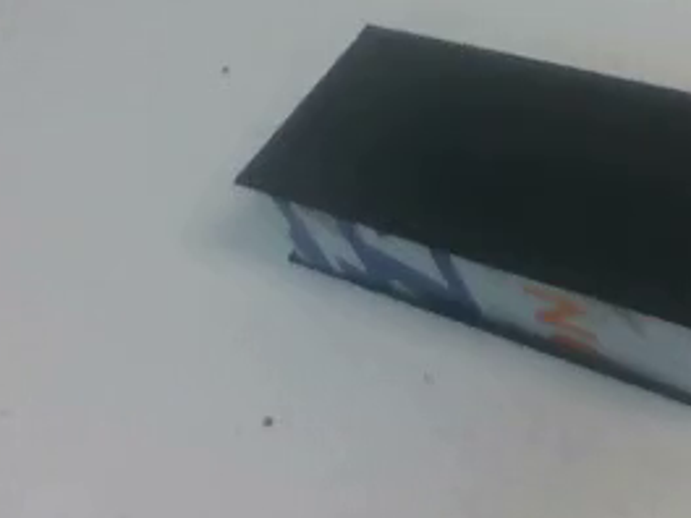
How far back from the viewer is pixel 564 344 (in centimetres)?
39.6

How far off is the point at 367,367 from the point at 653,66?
126 mm

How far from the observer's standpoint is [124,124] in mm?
538

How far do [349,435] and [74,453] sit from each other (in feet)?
0.281

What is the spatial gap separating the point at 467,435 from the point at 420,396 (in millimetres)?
20

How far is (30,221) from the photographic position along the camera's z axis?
526 millimetres

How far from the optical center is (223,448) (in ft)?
1.415

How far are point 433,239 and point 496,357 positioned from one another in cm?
3.7

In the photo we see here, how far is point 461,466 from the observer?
394 mm

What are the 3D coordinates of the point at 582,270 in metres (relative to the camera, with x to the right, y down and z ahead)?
(0.056, 0.003, 0.374)

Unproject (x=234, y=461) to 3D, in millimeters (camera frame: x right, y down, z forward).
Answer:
(-29, 54, 427)

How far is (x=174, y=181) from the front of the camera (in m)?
0.512

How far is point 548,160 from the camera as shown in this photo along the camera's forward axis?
40.2cm

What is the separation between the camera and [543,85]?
0.421m

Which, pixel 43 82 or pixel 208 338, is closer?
pixel 208 338

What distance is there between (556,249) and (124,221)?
0.176 metres

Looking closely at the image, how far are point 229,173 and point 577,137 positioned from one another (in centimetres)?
13.9

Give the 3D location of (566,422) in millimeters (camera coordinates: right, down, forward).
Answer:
(55, 41, 390)

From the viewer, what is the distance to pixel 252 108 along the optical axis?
0.520 meters
